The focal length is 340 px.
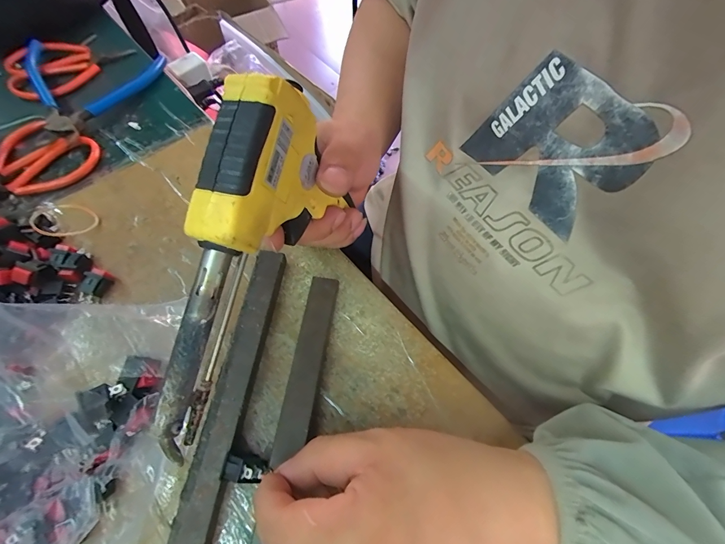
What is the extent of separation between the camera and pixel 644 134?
0.172 metres

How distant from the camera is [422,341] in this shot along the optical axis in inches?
10.15

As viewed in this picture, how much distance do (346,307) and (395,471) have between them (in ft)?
0.429

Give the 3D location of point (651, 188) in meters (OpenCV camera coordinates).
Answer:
(0.145, -0.042, 0.171)

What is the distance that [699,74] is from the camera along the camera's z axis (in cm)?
14.6

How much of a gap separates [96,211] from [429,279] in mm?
281

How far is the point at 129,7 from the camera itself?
17.59 inches

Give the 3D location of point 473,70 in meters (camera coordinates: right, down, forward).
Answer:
(0.074, -0.134, 0.226)

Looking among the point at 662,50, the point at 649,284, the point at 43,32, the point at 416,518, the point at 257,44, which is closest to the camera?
the point at 416,518

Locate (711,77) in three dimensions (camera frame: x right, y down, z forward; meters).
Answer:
(0.146, -0.082, 0.142)

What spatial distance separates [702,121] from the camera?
147 mm

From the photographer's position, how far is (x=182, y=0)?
4.089 ft

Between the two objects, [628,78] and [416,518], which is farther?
[628,78]

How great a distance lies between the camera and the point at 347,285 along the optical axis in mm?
269

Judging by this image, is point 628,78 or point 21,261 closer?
point 628,78

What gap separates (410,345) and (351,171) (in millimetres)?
133

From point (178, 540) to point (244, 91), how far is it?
0.233m

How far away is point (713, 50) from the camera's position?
13.9 centimetres

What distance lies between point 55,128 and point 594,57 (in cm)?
40.9

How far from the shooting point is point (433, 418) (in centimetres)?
23.3

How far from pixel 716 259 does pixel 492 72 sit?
156 mm

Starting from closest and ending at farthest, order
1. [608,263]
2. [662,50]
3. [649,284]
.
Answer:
1. [662,50]
2. [649,284]
3. [608,263]

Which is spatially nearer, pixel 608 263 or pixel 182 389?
pixel 182 389
